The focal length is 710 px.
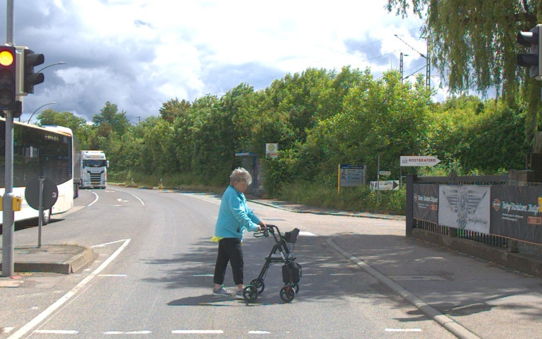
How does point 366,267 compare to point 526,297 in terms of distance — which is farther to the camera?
point 366,267

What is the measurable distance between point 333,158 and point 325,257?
24.2 meters

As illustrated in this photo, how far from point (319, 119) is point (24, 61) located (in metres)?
37.3

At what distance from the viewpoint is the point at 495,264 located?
37.2ft

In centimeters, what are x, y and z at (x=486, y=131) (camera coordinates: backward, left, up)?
(-3650, -1106, 185)

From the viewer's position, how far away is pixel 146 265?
1178cm

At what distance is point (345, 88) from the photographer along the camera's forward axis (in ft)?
134

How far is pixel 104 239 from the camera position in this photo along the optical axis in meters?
16.5

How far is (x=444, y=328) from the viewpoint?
7.17 metres

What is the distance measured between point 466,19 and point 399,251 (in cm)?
678

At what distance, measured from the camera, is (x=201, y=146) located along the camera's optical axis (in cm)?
7262

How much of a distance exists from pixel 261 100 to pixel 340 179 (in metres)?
16.8

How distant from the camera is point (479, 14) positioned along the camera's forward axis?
61.0ft

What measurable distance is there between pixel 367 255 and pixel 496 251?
2277 millimetres

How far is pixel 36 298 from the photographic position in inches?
338

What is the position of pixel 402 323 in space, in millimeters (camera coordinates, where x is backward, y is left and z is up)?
(-7350, -1362, -1519)

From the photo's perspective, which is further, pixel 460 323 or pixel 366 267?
pixel 366 267

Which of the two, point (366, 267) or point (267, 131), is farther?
point (267, 131)

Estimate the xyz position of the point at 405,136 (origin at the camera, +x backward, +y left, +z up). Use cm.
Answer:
(-3580, -677, 156)

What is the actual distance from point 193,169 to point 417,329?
69.4 meters

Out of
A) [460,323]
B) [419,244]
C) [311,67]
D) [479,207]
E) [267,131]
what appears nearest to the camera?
[460,323]

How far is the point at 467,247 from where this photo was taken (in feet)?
43.6

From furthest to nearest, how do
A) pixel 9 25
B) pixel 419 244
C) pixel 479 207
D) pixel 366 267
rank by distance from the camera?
pixel 419 244 → pixel 479 207 → pixel 366 267 → pixel 9 25
